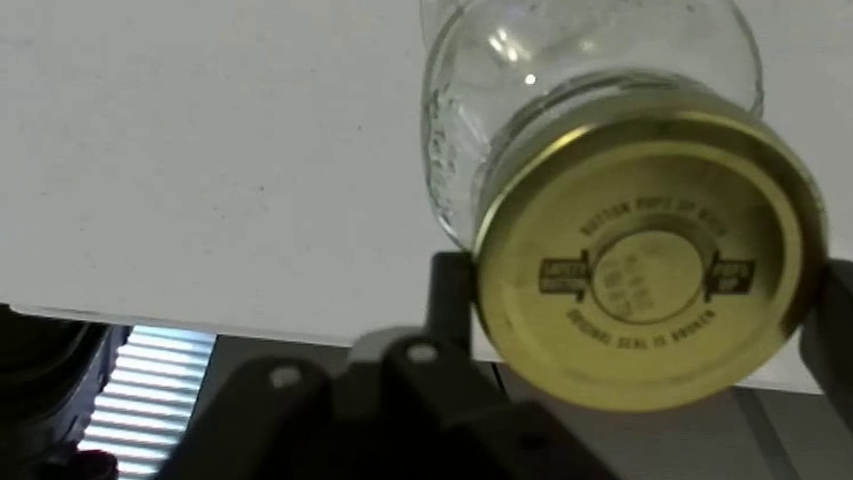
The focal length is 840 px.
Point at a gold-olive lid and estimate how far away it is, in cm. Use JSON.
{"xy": [650, 245], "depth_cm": 15.8}
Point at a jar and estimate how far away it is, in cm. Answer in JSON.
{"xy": [625, 197], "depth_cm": 15.5}
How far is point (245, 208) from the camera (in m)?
0.361
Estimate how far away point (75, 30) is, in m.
0.316
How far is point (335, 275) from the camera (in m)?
0.382
